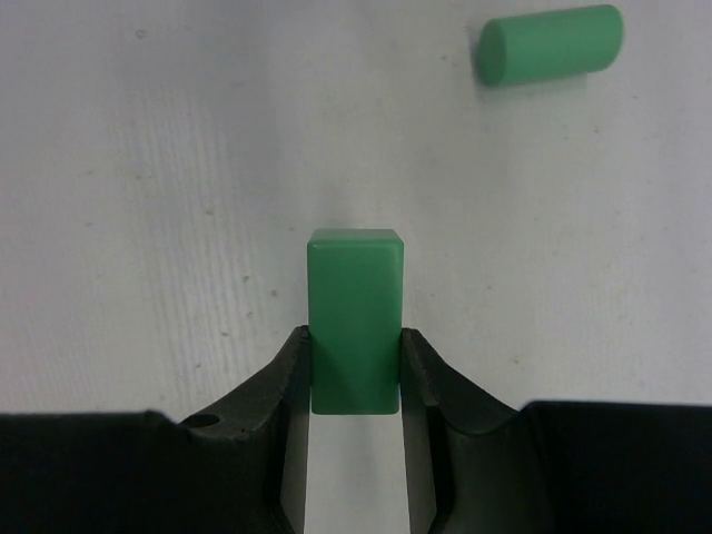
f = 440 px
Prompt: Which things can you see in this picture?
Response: A green rectangular block, a green cylinder, a pale speckled surface and two dark gripper fingers.

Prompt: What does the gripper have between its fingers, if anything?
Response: It is holding a green rectangular block.

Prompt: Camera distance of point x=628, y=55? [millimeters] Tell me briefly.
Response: 234 mm from the camera.

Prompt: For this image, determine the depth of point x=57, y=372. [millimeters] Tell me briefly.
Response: Somewhere near 208 mm.

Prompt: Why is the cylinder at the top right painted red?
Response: The cylinder at the top right isn't red; it is green.

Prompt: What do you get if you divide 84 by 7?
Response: 12

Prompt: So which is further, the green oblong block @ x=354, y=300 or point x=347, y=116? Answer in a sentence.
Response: My answer is point x=347, y=116.

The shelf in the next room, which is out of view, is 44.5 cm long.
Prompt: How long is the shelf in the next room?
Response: 44.5 cm

